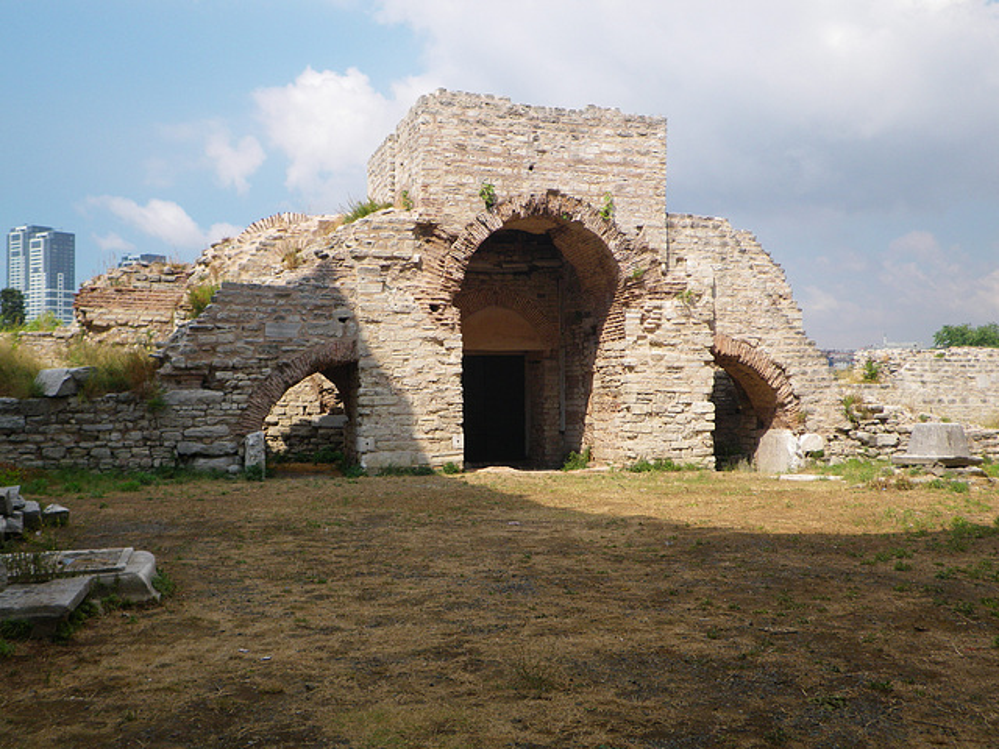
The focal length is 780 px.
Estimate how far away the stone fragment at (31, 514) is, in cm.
675.8
